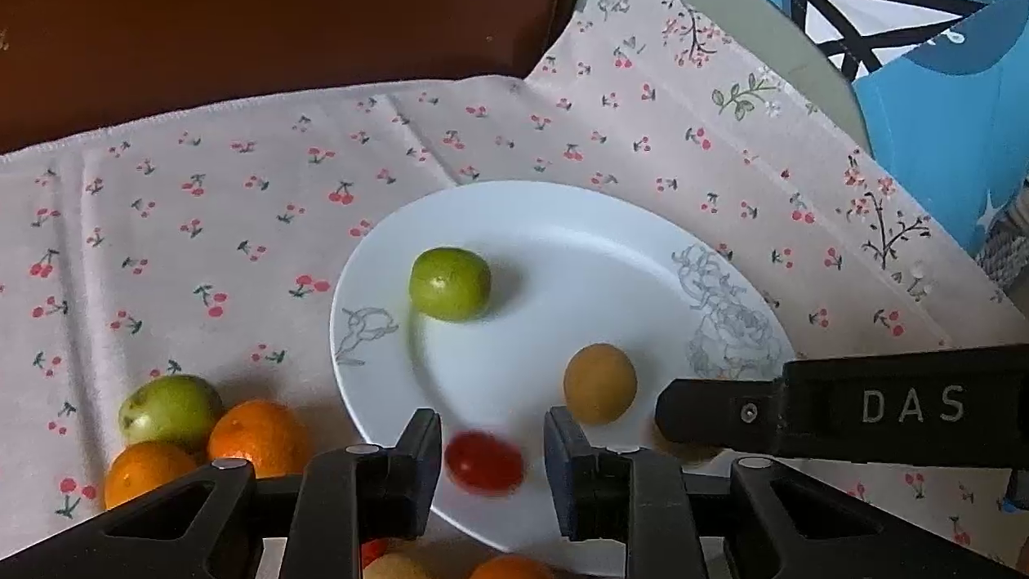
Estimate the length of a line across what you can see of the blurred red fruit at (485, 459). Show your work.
Physical size: about 2.0 cm
Edge pixels: (480, 494), (489, 433)
Apparent size = sqrt((489 - 480)^2 + (494 - 433)^2) = 62 px
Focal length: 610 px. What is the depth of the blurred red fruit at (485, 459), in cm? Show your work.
Depth = focal length * physical size / apparent size = 610 * 2.0 / 62 = 19.7 cm
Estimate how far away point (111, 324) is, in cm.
21.0
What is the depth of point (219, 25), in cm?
29.7
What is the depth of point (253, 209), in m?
0.276
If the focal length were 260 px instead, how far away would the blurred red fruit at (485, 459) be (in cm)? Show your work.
Depth = focal length * physical size / apparent size = 260 * 2.0 / 62 = 8.4 cm
